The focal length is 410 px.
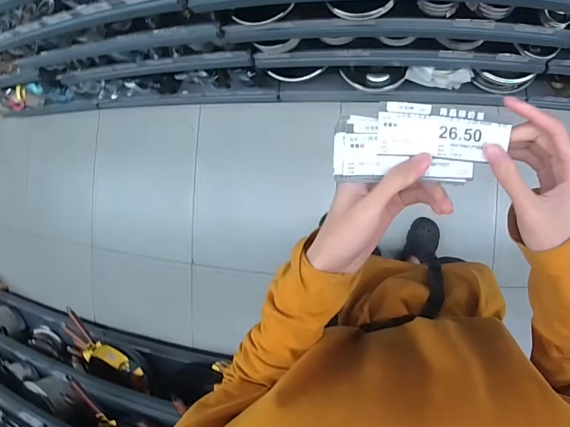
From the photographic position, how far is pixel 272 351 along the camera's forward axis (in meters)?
0.384

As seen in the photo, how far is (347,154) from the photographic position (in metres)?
0.287

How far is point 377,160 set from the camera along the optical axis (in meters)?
0.288

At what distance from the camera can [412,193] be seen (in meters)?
0.323

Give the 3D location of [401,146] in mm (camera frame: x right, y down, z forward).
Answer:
(84, -49, 283)

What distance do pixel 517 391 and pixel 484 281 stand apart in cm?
36.3

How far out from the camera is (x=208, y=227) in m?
1.672

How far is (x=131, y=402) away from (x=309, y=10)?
4.689 ft

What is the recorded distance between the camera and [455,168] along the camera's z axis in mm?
283

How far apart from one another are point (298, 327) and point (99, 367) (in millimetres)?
1599

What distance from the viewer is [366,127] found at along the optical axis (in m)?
0.280

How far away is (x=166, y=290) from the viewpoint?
1729 millimetres

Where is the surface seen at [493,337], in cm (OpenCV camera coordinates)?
(19.9, 12.6, 34.6)

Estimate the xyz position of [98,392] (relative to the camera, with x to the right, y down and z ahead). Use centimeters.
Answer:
(-73.1, 69.0, 133.1)

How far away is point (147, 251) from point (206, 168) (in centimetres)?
49.4

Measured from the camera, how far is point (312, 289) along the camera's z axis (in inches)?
13.08
